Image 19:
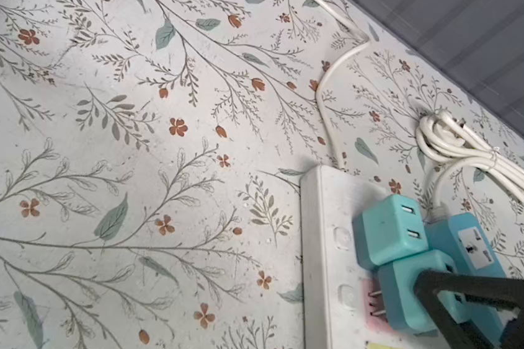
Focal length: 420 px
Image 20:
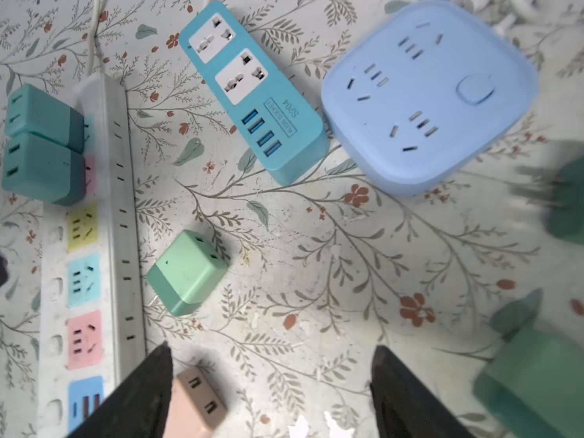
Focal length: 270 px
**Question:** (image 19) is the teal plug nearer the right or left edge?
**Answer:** right

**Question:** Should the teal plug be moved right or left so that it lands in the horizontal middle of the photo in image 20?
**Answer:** right

